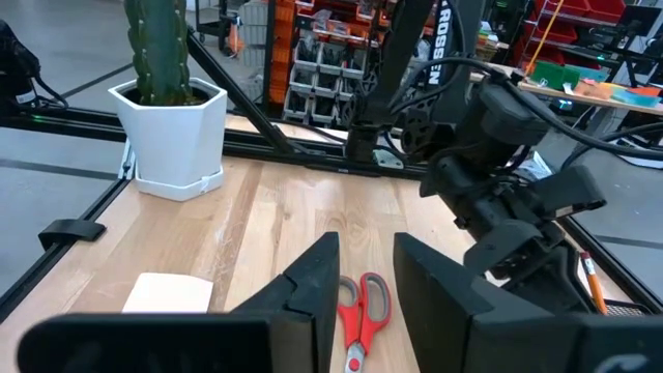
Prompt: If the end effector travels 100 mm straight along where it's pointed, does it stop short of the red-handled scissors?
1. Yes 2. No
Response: 1

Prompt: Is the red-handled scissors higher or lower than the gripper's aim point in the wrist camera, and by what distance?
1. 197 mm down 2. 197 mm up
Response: 1

